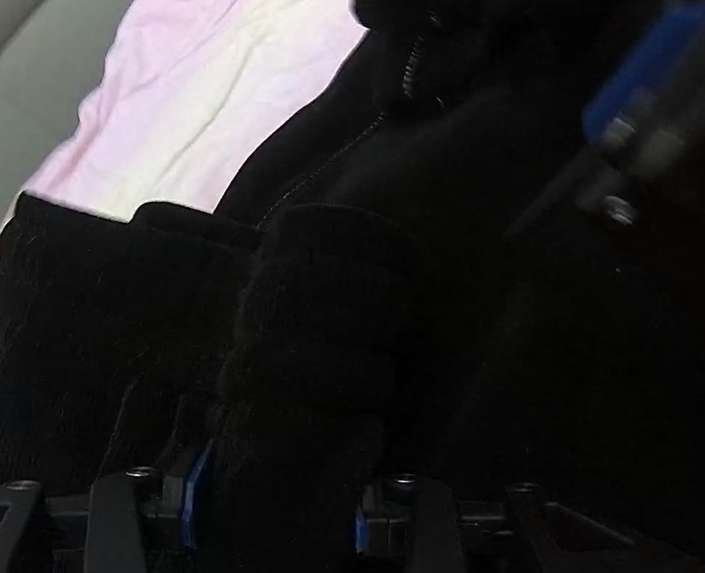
For this image, is point (134, 110) less than 42cm away from the camera? Yes or no? no
Point (598, 547) — depth (cm)? No need to be exact. 8
From this vantage point, how far off is point (79, 168) (cm)? No need to be exact. 63
For this image, determine the depth of point (20, 117). I need it in cm. No need to be exact. 86
